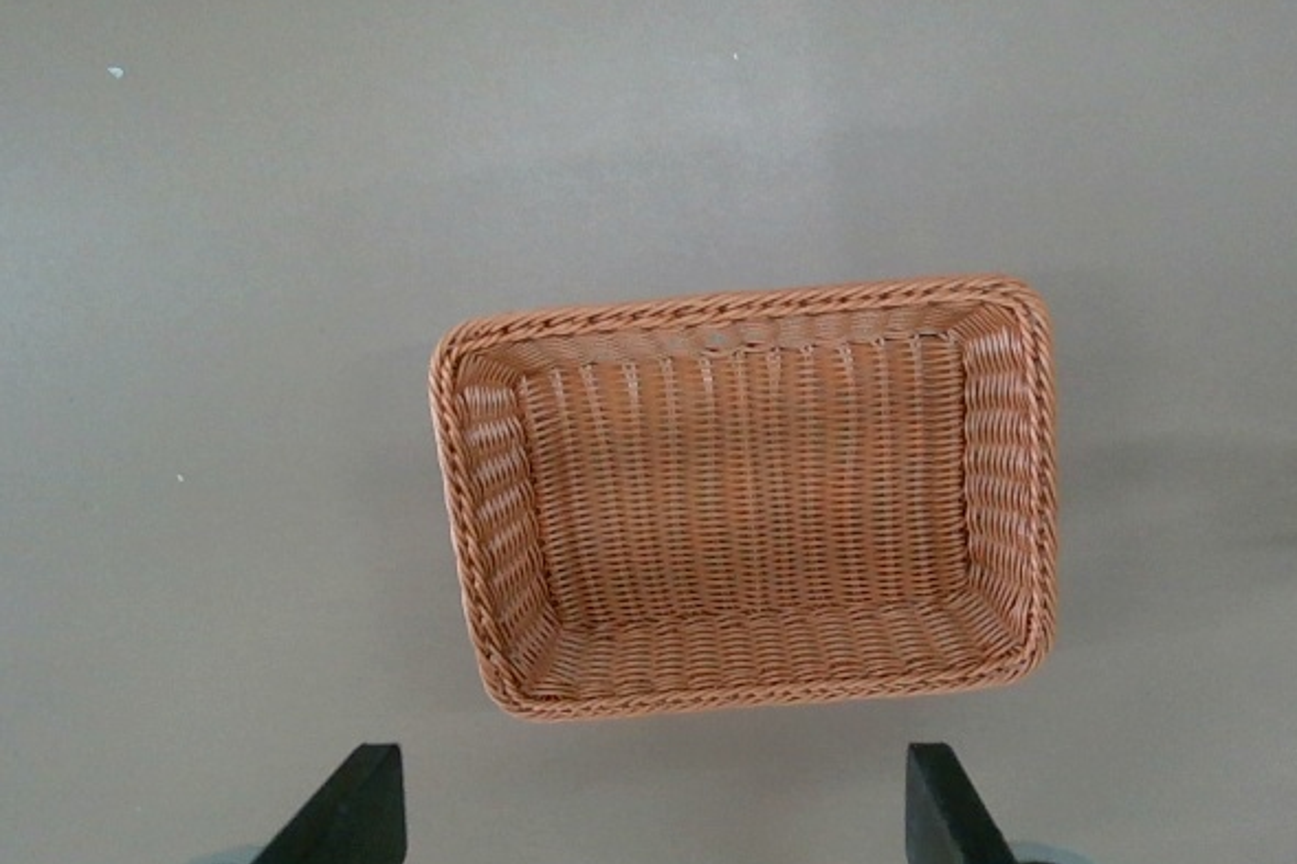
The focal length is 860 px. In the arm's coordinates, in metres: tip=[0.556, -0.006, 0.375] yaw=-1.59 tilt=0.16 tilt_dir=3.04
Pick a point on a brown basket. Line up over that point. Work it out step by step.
Brown basket: at (750, 308)
Going straight down, the gripper lands at: (700, 395)
Offset right in the picture ≈ 0.029 m
Offset up in the picture ≈ 0.058 m
Picture right, in the arm's axes = (cos(yaw), sin(yaw)) = (cos(-1.59), sin(-1.59)) = (-0.019, -1.000)
Picture up, in the arm's axes = (-sin(yaw), cos(yaw)) = (1.000, -0.019)
Move = offset right × picture right + offset up × picture up = 0.029 × (-0.019, -1.000) + 0.058 × (1.000, -0.019) = (0.057, -0.030) m
New position = tip + move = (0.556, -0.006) + (0.057, -0.030) = (0.613, -0.036) m
Length of the move = √(0.057² + (-0.030)²) = 0.064 m
Lined up before the move (within 0.02 m)? 0.064 ≥ 0.02, so no
